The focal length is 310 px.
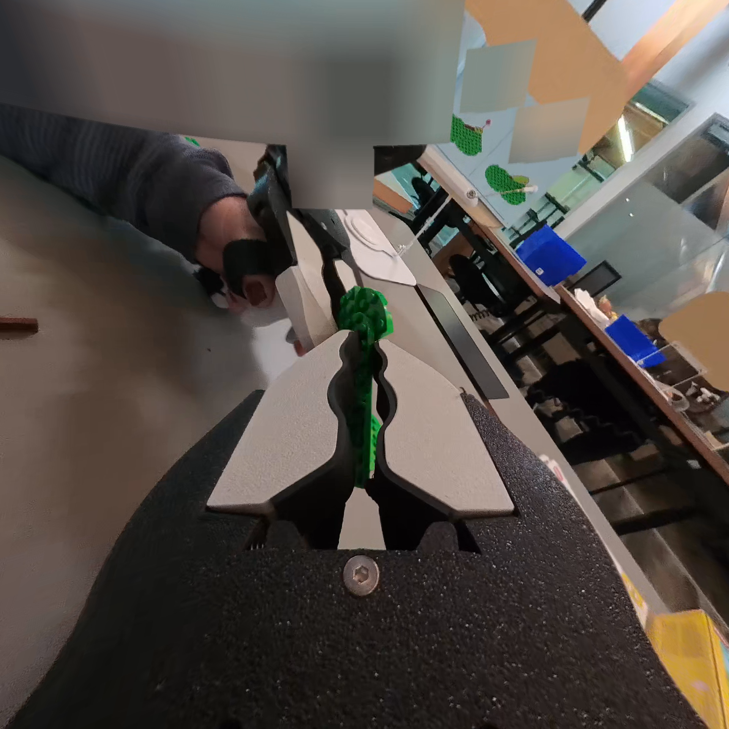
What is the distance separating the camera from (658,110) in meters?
3.01

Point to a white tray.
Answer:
[378,256]

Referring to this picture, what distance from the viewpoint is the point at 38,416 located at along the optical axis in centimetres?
14.6

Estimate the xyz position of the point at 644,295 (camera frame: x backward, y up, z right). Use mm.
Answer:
(-2972, 670, 2717)

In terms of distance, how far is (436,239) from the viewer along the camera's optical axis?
12.914 feet

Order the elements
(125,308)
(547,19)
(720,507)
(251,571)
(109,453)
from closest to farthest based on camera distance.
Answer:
(251,571) < (109,453) < (125,308) < (547,19) < (720,507)

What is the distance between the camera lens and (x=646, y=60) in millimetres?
1975

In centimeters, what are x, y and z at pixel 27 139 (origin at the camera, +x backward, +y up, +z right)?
(-19.9, 14.6, -21.9)

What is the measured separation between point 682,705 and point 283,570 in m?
0.06

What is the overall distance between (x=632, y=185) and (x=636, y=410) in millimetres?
3046

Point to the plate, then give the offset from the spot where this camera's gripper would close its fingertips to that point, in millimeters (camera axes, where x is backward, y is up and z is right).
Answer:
(363, 311), offset (-1, 15, -1)

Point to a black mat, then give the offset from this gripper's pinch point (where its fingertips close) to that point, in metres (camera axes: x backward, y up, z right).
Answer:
(457,327), offset (-0.442, 0.061, 0.178)

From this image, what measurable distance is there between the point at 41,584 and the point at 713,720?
1.546 feet

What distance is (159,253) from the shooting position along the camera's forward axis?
247 mm

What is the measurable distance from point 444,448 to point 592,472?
3502mm

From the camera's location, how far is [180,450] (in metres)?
0.17

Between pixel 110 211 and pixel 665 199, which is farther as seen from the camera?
pixel 665 199

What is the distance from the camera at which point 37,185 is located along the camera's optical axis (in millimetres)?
216

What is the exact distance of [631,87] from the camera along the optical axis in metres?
2.07

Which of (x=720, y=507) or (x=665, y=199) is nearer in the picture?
(x=720, y=507)
